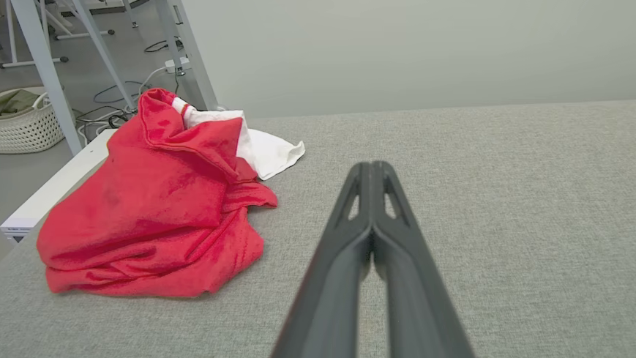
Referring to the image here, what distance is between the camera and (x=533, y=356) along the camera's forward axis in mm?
207

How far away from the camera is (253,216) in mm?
333

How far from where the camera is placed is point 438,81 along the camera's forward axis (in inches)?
25.10

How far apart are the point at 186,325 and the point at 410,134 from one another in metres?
0.28

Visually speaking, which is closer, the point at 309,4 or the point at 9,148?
the point at 309,4

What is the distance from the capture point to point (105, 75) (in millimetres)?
1707

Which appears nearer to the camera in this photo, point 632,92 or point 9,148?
point 632,92

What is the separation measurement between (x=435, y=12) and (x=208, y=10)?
0.40 metres

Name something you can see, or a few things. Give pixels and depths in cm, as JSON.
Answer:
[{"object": "woven basket", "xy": [12, 121], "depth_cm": 114.6}]

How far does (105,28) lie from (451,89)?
98.78 inches

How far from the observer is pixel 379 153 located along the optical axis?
14.79 inches

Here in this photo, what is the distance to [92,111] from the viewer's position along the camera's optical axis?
1428 mm

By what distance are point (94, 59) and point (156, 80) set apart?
1.967 feet

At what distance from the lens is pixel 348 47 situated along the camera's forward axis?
2.076 feet

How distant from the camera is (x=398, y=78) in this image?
65.1cm

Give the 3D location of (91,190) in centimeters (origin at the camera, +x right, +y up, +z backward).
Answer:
(-19.9, -1.0, -33.6)

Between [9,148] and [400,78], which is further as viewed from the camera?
[9,148]

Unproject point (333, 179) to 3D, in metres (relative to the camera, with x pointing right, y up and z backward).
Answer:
(0.015, 0.000, -0.353)
